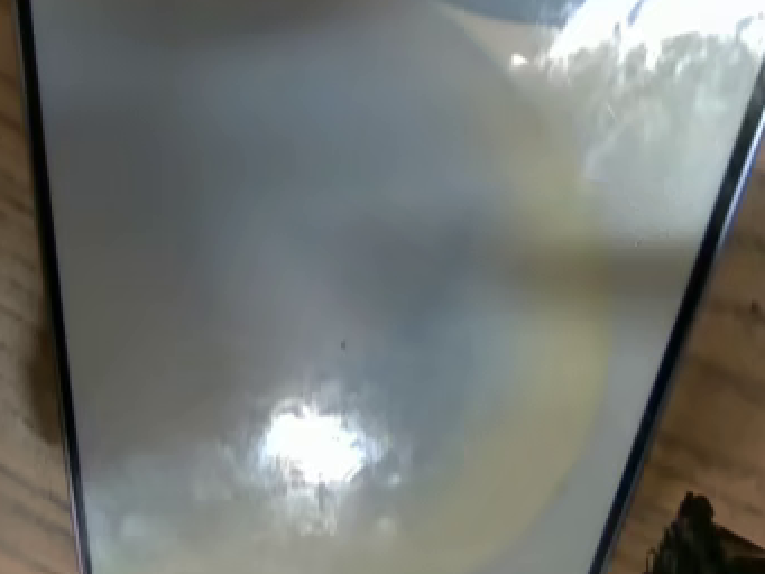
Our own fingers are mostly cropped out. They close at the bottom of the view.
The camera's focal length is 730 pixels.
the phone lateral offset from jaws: 0.9 centimeters right
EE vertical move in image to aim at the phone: up
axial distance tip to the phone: 0.8 centimeters
